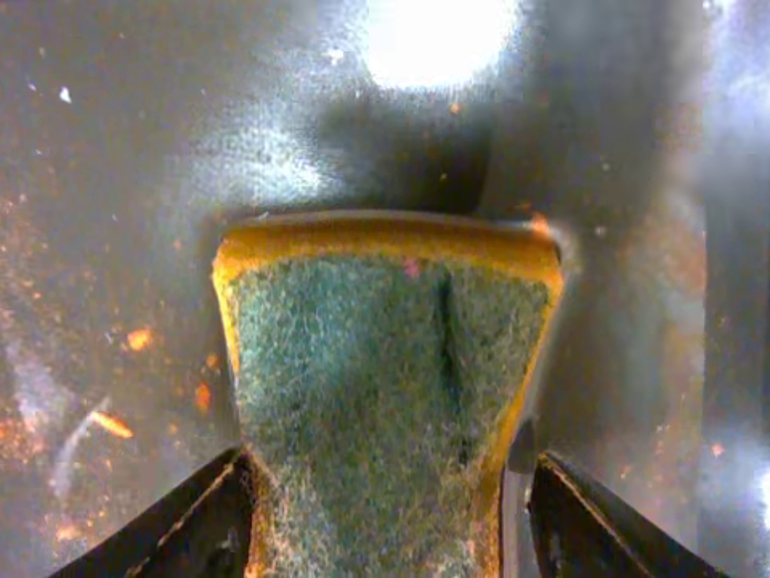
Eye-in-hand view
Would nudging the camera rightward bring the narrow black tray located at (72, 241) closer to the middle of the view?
no

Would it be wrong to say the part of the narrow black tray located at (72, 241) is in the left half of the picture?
no

